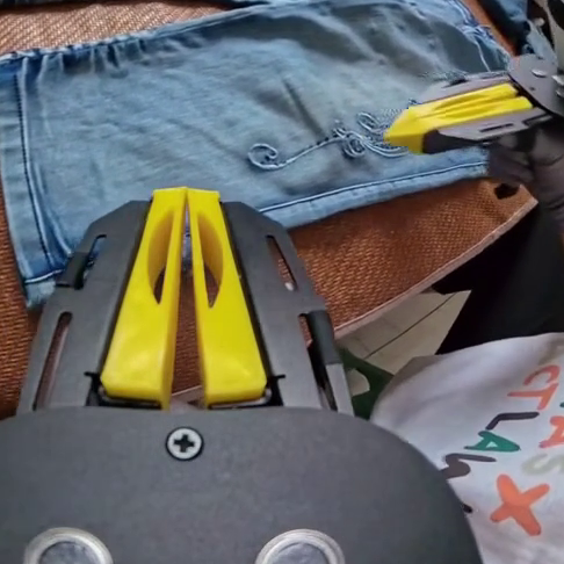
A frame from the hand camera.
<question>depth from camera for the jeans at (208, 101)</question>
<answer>That's 29.2 centimetres.</answer>
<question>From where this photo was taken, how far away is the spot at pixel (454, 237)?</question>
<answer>46.2 centimetres.</answer>
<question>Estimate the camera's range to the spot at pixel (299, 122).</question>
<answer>It's 33.2 centimetres away.</answer>
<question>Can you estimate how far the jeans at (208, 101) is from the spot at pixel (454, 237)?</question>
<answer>The distance is about 39.1 centimetres.</answer>
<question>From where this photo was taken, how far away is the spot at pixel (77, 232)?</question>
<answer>Close to 23.1 centimetres.</answer>
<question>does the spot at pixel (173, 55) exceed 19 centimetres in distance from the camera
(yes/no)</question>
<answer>yes</answer>
